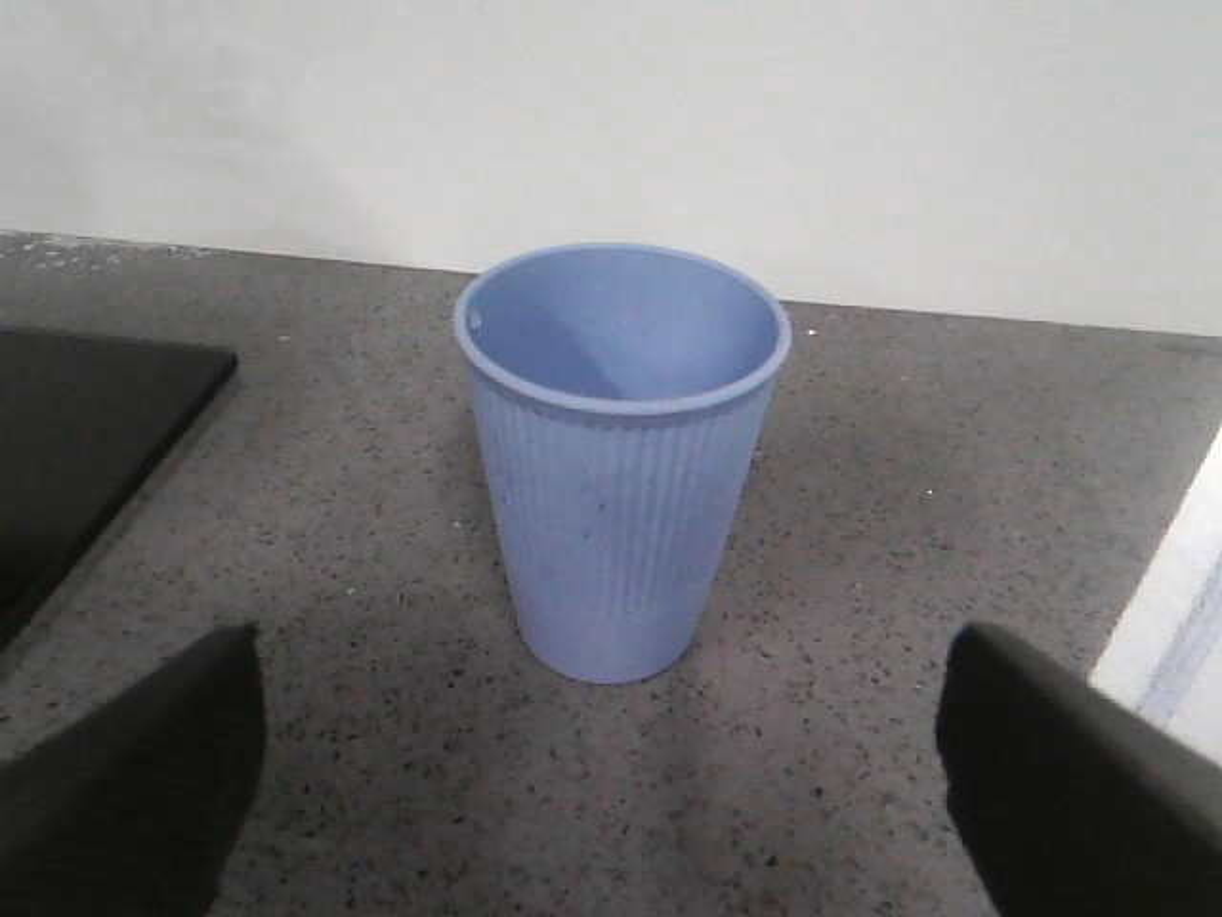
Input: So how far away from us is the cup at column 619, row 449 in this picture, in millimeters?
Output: 205 mm
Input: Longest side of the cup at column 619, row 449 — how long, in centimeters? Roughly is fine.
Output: 12 cm
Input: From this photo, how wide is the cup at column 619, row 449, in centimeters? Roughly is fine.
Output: 7 cm
